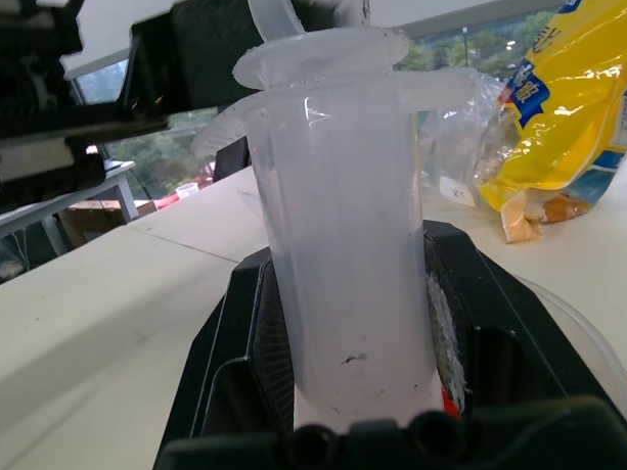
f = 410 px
What is the Euclidean distance between the surface at column 348, row 31 and the surface at column 278, row 181?
=> 3 centimetres
Please tell me the depth of the surface at column 577, row 226 as seen from the camera.
=> 35 centimetres
how far between the surface at column 577, row 226 and the surface at column 403, row 194
=> 34 centimetres
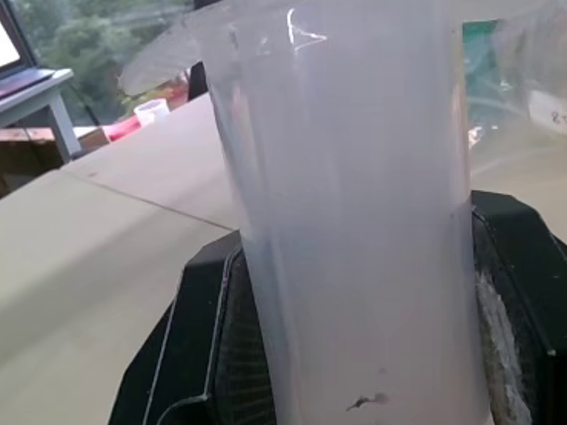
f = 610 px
What is the Euclidean distance between the surface at column 277, row 353 and the surface at column 255, row 289?
=> 1 centimetre
Please tell me the depth of the surface at column 469, row 336 as seen from the camera.
=> 8 centimetres
how far between the surface at column 469, row 336 and the surface at column 65, row 342
=> 27 centimetres
